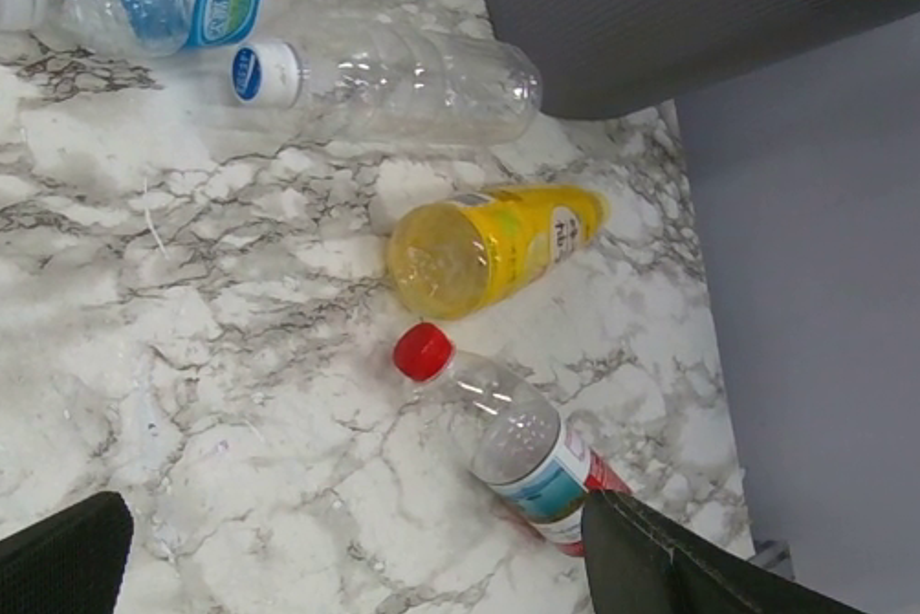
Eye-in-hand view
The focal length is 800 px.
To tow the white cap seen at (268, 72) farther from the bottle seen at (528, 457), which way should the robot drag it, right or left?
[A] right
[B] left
B

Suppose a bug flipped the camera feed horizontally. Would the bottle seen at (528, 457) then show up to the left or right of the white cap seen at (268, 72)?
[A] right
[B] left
B

